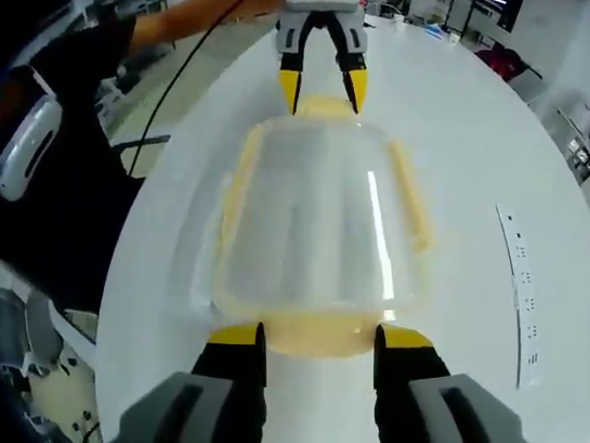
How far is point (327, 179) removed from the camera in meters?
0.24

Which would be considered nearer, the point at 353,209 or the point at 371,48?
the point at 353,209

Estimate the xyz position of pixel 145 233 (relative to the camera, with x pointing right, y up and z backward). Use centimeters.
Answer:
(-20.0, -1.4, -25.7)

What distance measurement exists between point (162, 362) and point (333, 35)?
16.22 inches

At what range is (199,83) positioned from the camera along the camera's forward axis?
2058mm

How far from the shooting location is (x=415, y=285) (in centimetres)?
21.0

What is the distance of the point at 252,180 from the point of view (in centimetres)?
24.2

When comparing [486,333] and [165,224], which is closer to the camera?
[486,333]

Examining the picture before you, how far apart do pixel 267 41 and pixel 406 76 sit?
0.48 m

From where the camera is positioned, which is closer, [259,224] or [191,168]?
[259,224]

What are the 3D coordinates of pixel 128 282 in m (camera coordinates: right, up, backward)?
(-0.214, -0.074, -0.225)

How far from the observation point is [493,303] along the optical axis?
0.19 metres

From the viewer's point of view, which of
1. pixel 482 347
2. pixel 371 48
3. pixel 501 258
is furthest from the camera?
pixel 371 48

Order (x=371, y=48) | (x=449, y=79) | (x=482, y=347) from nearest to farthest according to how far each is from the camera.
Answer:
(x=482, y=347) < (x=449, y=79) < (x=371, y=48)

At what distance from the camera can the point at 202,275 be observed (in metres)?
0.23

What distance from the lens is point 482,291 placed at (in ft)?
0.65

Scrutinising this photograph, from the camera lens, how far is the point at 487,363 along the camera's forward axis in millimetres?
153

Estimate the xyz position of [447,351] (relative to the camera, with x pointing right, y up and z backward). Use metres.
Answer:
(0.157, -0.138, -0.171)

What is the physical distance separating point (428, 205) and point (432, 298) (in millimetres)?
123

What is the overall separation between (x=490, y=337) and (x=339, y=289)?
8.17 inches

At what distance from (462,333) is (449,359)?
0.111ft

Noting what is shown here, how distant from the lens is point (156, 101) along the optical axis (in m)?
1.98

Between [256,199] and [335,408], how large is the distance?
22.1 cm
